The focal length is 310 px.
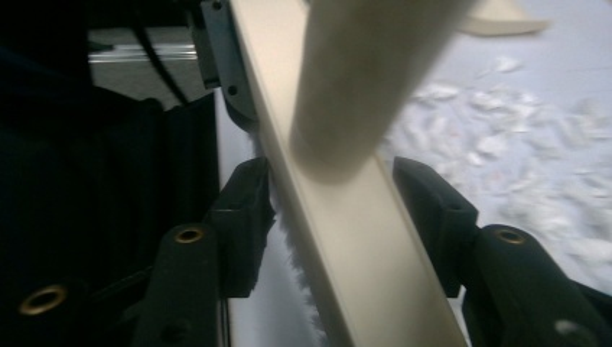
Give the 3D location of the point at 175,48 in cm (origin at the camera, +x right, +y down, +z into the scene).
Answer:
(-54.9, -52.6, 131.8)

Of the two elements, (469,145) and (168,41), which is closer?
(469,145)

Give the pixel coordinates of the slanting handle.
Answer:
[368, 80]

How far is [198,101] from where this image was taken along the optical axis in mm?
324

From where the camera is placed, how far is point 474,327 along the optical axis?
0.069 m

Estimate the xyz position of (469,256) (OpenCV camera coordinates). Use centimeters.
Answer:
(3.9, 2.0, 7.4)

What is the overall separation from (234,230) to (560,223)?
241mm

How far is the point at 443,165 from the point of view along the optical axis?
0.232m

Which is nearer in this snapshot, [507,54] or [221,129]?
[221,129]

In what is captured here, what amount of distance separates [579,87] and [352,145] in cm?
33.8

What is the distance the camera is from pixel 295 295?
176 mm

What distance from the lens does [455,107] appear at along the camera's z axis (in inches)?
10.52

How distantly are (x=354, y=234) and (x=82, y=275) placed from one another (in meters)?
0.203

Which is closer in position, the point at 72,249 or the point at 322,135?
the point at 322,135

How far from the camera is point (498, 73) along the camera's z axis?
0.299 metres

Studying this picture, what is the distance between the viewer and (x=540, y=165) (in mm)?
242

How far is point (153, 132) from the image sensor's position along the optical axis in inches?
11.18

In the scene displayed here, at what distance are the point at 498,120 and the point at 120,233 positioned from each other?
31.1cm
